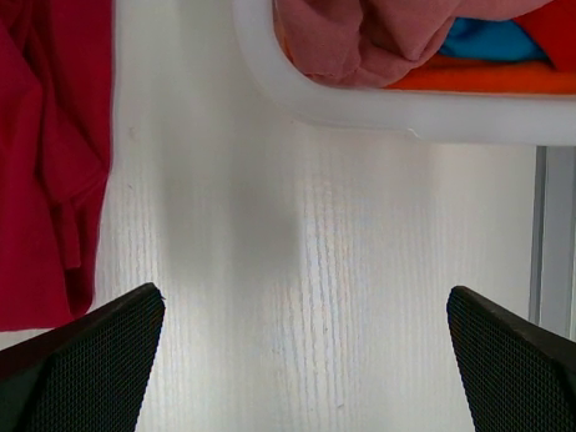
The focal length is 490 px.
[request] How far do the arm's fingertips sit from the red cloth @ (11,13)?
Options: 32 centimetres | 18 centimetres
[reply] 18 centimetres
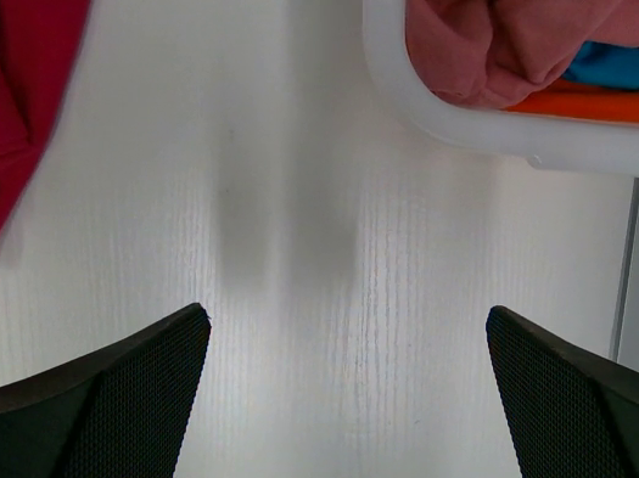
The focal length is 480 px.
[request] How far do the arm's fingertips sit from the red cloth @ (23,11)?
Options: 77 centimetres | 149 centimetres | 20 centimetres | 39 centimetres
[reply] 20 centimetres
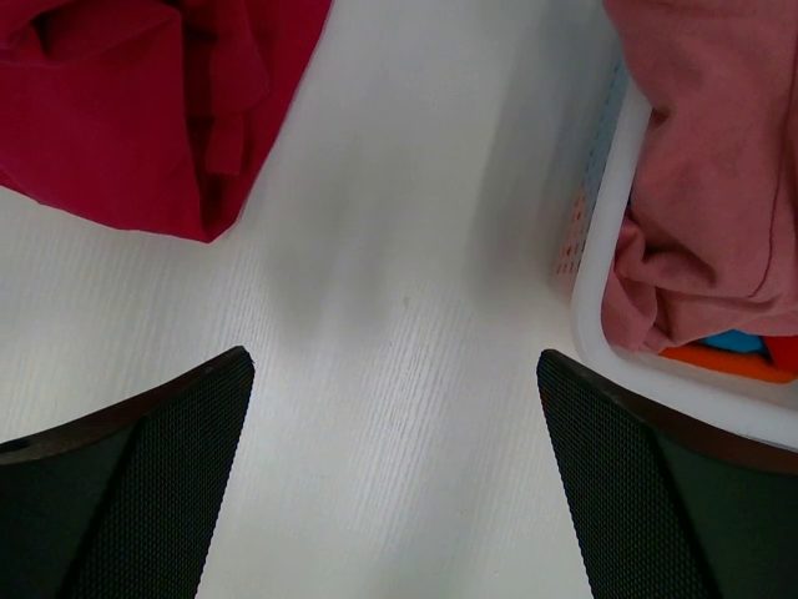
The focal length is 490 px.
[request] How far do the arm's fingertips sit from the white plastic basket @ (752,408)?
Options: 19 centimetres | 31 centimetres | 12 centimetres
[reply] 19 centimetres
